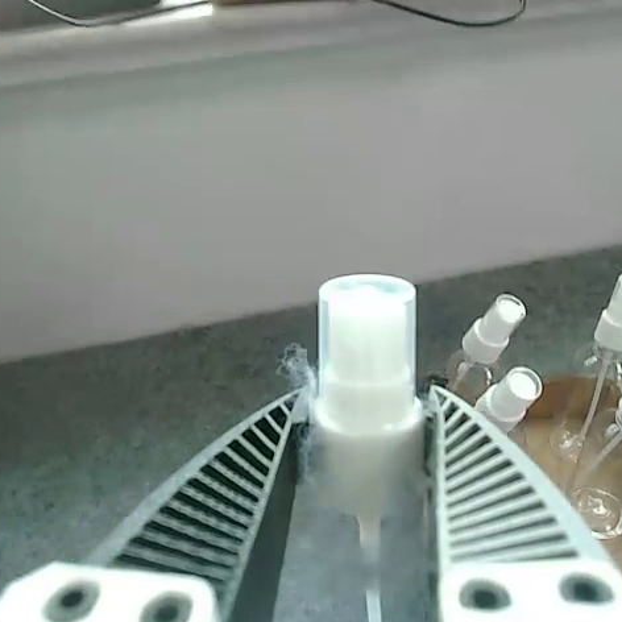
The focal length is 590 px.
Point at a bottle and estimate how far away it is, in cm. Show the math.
Pixel: (472, 368)
Edges: (465, 333), (500, 354)
Apparent size = √((500 − 465)² + (354 − 333)²) = 41 px
True size ≈ 2.3 cm
Distance from the camera = focal length × true size ÷ apparent size = 590 × 2.3 ÷ 41 = 33.1 cm
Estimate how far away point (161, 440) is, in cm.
45.8
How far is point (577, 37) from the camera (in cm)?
45.2
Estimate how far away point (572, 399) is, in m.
0.419
